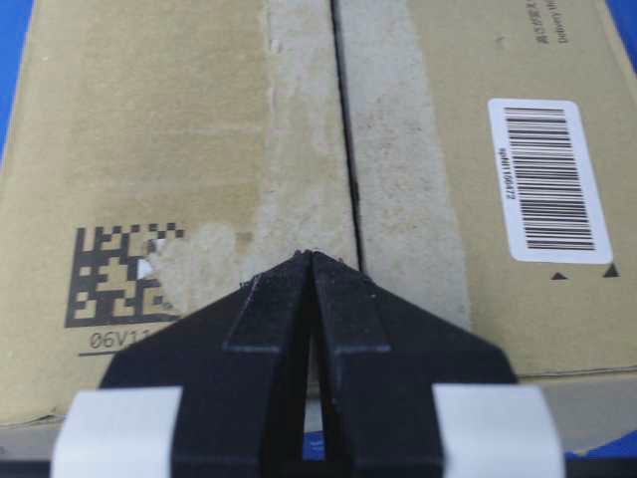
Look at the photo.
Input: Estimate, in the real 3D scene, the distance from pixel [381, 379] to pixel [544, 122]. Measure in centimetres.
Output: 14.2 cm
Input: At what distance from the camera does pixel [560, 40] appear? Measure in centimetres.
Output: 22.0 cm
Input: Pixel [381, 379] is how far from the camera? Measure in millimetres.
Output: 88 mm
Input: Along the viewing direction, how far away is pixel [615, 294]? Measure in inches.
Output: 6.8 in
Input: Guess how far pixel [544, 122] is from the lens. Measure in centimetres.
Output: 20.2 cm
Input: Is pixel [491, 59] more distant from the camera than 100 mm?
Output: Yep
